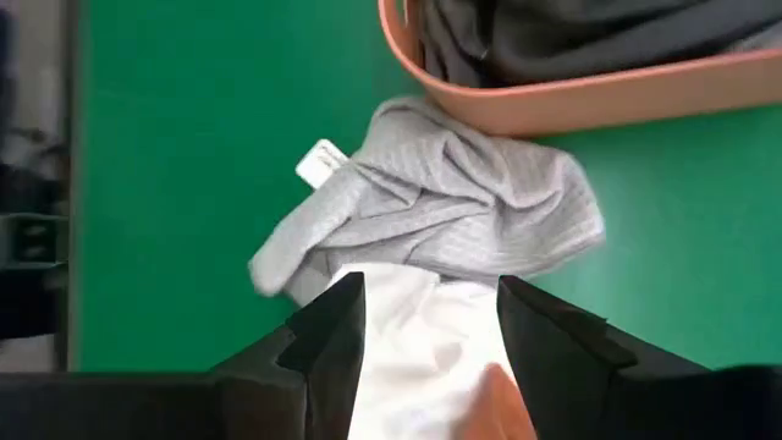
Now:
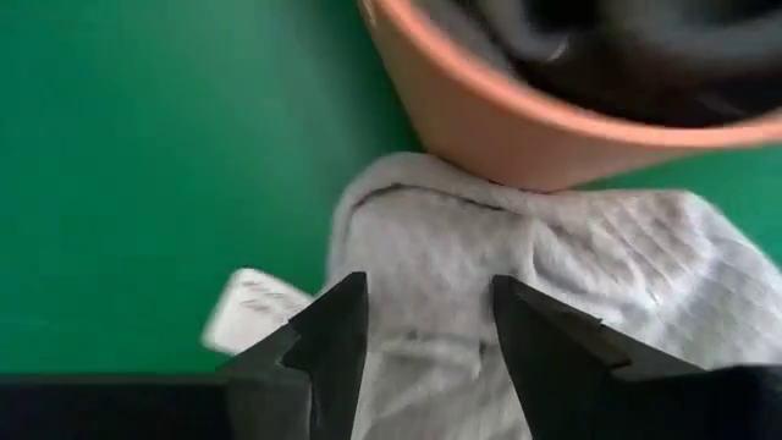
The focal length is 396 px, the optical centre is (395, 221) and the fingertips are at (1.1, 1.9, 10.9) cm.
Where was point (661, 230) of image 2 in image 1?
[538, 168]
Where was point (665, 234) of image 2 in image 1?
[539, 170]
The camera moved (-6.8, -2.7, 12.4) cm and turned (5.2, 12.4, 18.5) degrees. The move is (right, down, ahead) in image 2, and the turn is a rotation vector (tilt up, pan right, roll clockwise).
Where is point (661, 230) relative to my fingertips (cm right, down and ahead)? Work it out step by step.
Same point in image 1: (538, 168)
Lens distortion: small
Corrected for the turn = (538, 168) rotated by (-5.2, -12.4, -18.5) degrees = (430, 179)
Parallax in x = 430 - 661 = -231 px
Pixels from centre = 430 - 395 = 35 px
Depth = (focal length * move right - pixels from centre * move ahead) / parallax = (396 * (-6.8) - 35 * 12.4) / (-231) = (-2692.8 - 434) / (-231) = -3126.8 / (-231) = 13.5 cm
Right of the camera = (x - centre x) * depth / focal length = (661 - 395) * 13.5 / 396 = 9.1 cm
Down from the camera = (y - centre y) * depth / focal length = (230 - 221) * 13.5 / 396 = 0.3 cm
From the fingertips = (right, down, depth) - fingertips = (9.1, 0.3, 13.5) - (1.1, 1.9, 10.9) = (8.0, -1.6, 2.6) cm
Between the fingers? no
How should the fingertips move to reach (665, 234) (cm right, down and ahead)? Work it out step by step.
Same point in image 1: (539, 170)
Lens distortion: small
Corrected for the turn = (539, 170) rotated by (-5.2, -12.4, -18.5) degrees = (432, 180)
Parallax in x = 432 - 665 = -233 px
Pixels from centre = 432 - 395 = 37 px
Depth = (focal length * move right - pixels from centre * move ahead) / parallax = (396 * (-6.8) - 37 * 12.4) / (-233) = (-2692.8 - 458.8) / (-233) = -3151.6 / (-233) = 13.5 cm
Right of the camera = (x - centre x) * depth / focal length = (665 - 395) * 13.5 / 396 = 9.2 cm
Down from the camera = (y - centre y) * depth / focal length = (234 - 221) * 13.5 / 396 = 0.4 cm
From the fingertips = (right, down, depth) - fingertips = (9.2, 0.4, 13.5) - (1.1, 1.9, 10.9) = (8.1, -1.5, 2.6) cm
Between the fingers? no
